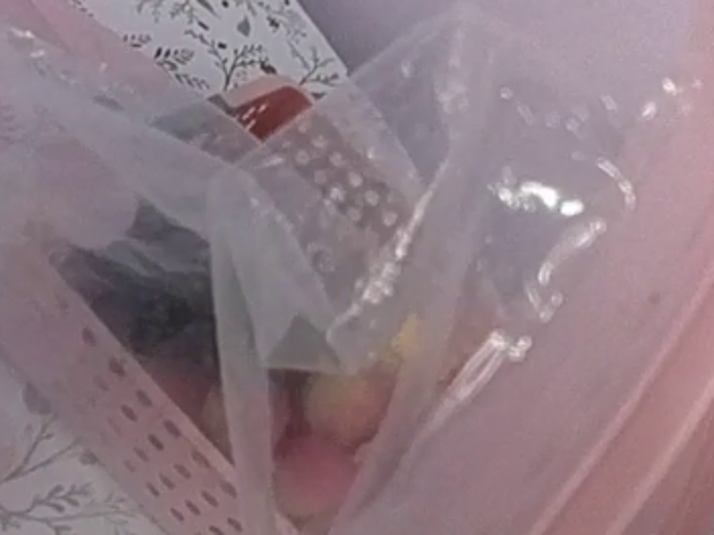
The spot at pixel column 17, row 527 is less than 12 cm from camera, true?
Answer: no
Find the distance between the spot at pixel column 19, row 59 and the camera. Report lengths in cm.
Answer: 35.0
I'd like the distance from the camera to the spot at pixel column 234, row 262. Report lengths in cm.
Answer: 31.1
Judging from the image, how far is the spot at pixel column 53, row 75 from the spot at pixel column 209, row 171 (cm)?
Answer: 11.3
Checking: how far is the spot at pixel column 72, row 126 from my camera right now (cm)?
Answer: 33.9
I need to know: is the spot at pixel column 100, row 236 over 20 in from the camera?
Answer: no
